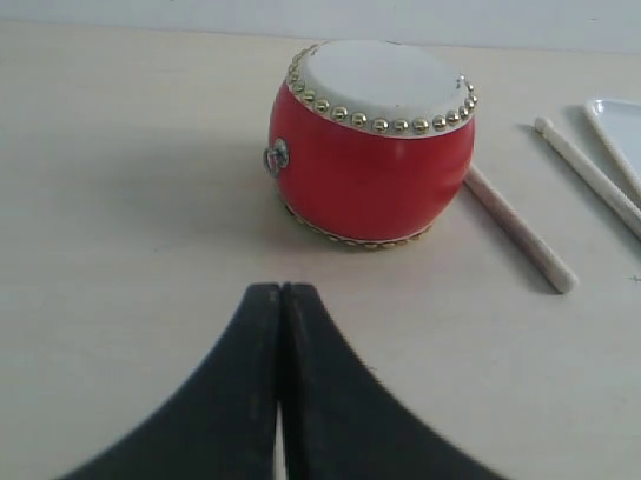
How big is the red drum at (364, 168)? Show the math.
True size ≈ 14.7 cm
Endpoints: (349, 244), (390, 43)
Size in pixels = √((390 − 349)² + (244 − 43)²) = 205 px
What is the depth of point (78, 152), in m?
0.461
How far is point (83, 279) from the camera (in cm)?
35.3
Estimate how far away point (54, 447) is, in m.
0.270
